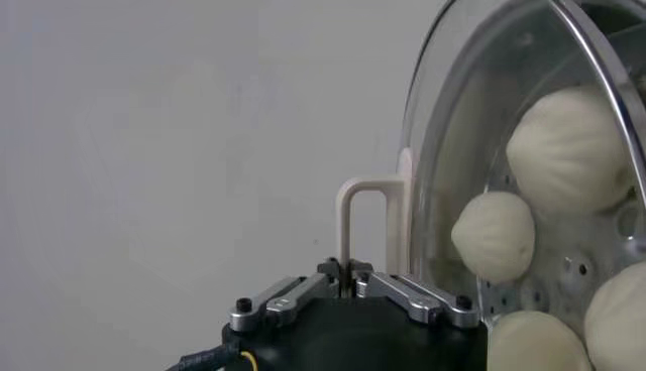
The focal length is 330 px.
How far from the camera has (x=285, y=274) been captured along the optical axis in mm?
537

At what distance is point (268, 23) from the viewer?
49.6cm

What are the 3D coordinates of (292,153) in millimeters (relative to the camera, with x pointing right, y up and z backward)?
(-53, 54, -517)

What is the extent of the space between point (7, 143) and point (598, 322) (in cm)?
75.1

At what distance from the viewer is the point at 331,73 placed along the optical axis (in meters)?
0.504

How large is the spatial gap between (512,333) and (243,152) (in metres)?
0.419

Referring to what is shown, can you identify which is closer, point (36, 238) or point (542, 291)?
point (542, 291)

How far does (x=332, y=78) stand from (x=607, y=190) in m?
0.396

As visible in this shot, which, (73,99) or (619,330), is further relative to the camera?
(73,99)

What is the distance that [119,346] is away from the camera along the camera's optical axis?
55.8 centimetres

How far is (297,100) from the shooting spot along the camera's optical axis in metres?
0.508

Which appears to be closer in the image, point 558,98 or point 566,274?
point 558,98

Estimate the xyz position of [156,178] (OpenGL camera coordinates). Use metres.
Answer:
(-0.270, 0.016, -0.527)

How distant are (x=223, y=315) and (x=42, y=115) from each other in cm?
43.1

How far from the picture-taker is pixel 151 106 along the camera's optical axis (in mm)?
516

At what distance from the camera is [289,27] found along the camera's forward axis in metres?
0.497

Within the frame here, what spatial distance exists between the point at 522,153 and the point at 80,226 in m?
0.629

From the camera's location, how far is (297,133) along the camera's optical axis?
0.513m

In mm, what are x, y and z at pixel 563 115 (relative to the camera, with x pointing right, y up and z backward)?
(129, 40, -179)

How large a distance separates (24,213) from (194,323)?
332mm

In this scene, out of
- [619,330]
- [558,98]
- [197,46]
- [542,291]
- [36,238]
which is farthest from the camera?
[36,238]

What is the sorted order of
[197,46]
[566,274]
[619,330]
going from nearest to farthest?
[619,330] → [566,274] → [197,46]

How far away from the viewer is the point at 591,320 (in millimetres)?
144
